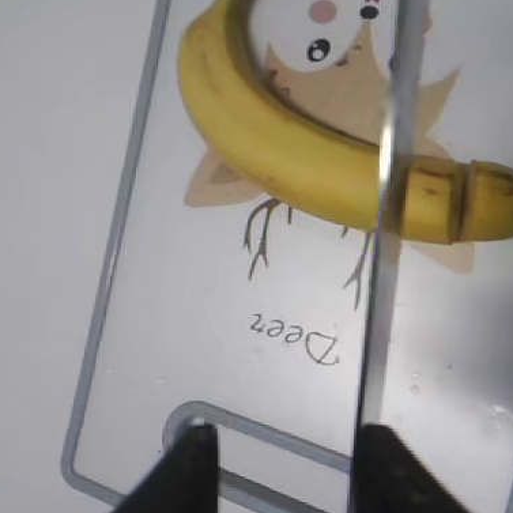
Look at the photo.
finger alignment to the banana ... 16 millimetres to the right / 26 millimetres up
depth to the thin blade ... 288 millimetres
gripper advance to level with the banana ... 166 millimetres
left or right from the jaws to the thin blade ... Right
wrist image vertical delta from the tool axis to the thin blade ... 37 millimetres up
